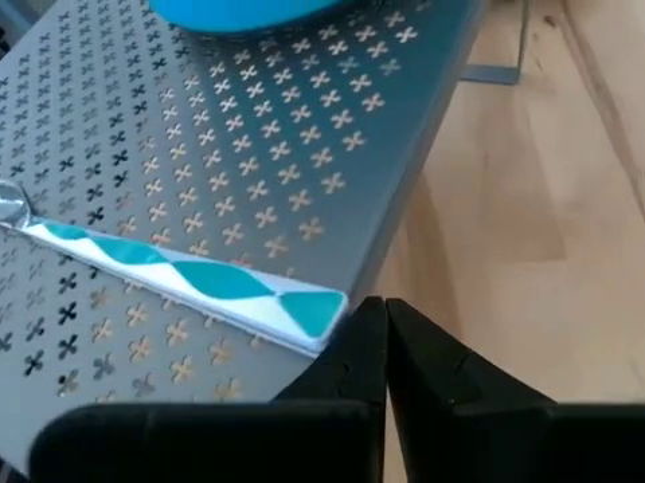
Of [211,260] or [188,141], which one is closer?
[211,260]

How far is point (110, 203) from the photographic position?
5.99 inches

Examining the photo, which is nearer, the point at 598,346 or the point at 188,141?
the point at 188,141

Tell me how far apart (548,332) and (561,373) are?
23 millimetres

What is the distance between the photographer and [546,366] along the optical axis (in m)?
0.222

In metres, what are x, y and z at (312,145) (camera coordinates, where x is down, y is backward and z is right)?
(-0.030, -0.136, -0.003)

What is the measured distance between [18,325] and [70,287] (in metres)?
0.019

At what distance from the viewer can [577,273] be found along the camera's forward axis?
0.787ft

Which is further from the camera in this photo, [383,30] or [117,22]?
[117,22]

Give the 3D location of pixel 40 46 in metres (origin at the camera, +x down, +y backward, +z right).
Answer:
(-0.096, -0.220, -0.138)

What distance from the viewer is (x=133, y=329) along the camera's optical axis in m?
0.124

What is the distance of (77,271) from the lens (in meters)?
0.141

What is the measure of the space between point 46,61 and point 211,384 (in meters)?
0.190

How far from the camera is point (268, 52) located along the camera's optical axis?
0.164 metres

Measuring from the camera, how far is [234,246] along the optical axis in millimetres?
128

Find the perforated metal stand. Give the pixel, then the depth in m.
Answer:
[182, 160], 0.151 m

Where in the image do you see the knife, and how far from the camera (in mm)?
[169, 269], 127 mm

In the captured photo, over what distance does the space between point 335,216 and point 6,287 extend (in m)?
0.113

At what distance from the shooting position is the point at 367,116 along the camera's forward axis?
0.135 metres
